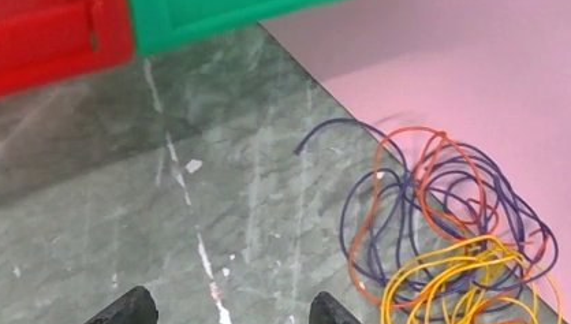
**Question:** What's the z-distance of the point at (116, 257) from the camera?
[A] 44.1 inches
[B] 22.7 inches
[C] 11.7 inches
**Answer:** [C] 11.7 inches

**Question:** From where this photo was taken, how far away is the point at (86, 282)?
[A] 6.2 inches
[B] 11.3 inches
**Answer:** [B] 11.3 inches

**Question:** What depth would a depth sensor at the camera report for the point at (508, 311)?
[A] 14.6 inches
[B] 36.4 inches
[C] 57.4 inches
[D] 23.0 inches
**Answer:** [A] 14.6 inches

